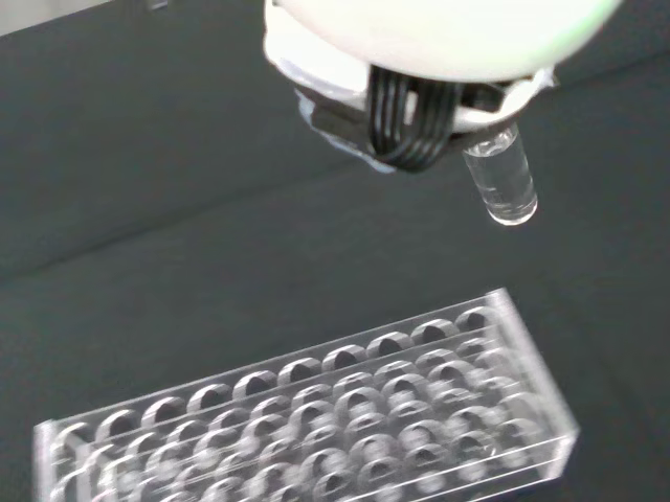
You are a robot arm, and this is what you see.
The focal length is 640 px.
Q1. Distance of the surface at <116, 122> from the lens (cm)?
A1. Around 55 cm.

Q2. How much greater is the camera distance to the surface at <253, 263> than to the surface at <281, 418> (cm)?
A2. Around 7 cm.

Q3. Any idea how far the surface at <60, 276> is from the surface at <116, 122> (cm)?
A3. Around 16 cm.

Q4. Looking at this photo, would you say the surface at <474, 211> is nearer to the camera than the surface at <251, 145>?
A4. Yep.

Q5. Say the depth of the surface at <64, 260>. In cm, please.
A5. Around 47 cm.

